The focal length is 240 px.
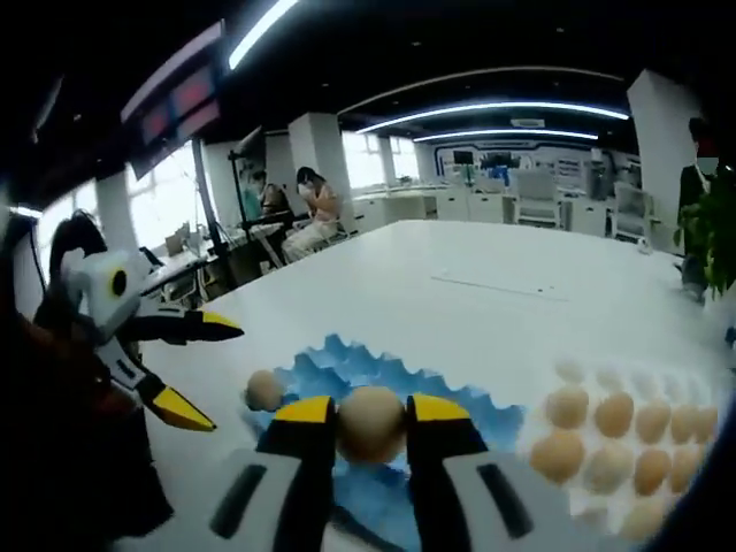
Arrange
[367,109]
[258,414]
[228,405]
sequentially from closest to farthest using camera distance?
1. [258,414]
2. [228,405]
3. [367,109]

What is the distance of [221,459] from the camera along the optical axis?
158 millimetres

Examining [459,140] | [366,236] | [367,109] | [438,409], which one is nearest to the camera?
[438,409]

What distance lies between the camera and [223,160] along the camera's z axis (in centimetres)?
345.0

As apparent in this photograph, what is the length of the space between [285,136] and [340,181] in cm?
171.1

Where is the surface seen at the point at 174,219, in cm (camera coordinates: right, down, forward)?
(-322.6, -107.1, 287.4)

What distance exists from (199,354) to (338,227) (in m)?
2.129

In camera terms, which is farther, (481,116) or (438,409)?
(481,116)

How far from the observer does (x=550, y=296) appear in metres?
0.343

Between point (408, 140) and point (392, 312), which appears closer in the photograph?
point (392, 312)

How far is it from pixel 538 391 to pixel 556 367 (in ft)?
0.265

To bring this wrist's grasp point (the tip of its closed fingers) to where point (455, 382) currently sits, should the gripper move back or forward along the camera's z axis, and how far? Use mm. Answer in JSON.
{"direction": "forward", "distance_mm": 104}

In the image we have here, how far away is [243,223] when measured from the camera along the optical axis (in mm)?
1647

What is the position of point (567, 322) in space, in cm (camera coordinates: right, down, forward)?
(29.3, 5.7, 26.9)

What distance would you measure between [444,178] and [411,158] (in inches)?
44.56

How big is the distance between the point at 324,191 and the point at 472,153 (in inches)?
171.81

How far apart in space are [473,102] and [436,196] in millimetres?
2859

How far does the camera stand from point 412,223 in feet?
3.490

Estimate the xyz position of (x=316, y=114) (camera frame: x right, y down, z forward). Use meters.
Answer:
(-0.996, -3.116, 3.548)

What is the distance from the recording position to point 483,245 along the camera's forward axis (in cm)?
65.0

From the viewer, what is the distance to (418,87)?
3.089 metres

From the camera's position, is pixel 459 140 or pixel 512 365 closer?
pixel 512 365

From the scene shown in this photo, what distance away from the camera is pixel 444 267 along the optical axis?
0.538 m

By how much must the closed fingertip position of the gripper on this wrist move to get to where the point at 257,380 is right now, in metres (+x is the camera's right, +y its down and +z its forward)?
(-0.123, 0.038, 0.077)

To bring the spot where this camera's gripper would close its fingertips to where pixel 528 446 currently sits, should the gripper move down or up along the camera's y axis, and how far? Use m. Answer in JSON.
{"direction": "down", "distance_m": 0.061}

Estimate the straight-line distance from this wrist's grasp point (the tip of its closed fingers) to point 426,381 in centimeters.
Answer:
9.4

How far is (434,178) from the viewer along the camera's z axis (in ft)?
20.483
